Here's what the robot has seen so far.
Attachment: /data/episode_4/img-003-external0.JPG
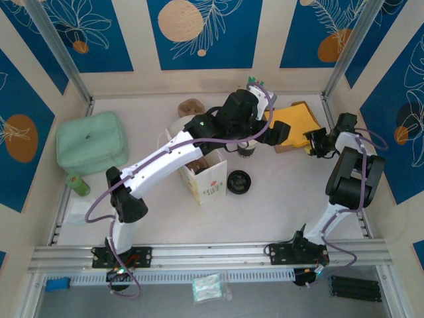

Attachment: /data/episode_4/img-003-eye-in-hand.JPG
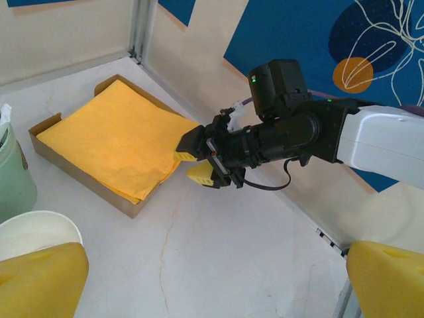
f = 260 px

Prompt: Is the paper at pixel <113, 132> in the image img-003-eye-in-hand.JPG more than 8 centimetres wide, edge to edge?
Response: Yes

